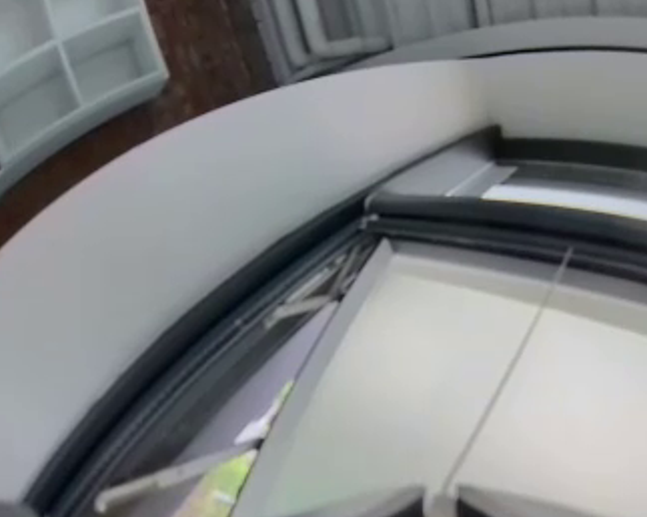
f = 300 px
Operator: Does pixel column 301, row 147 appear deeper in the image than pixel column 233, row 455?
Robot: yes
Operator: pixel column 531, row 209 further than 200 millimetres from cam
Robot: yes
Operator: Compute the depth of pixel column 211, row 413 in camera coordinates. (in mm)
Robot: 498 millimetres
